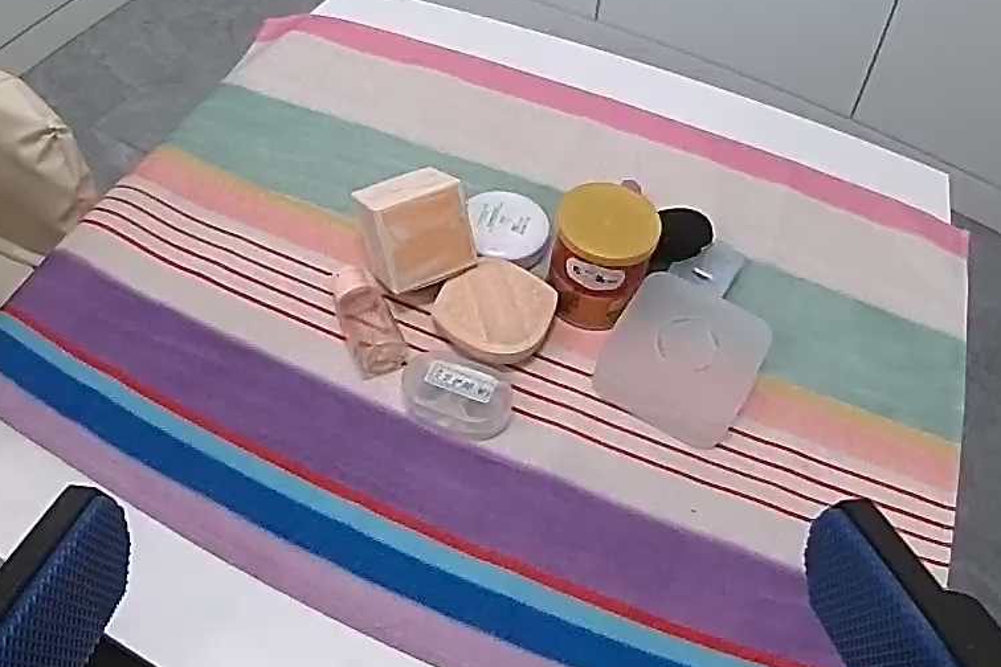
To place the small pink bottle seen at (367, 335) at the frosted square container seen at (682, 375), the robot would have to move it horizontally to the right in the image.
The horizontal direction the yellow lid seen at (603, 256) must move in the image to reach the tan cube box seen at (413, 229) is left.
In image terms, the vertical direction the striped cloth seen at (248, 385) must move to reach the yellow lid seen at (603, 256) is up.
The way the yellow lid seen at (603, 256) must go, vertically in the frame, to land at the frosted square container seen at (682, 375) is down.
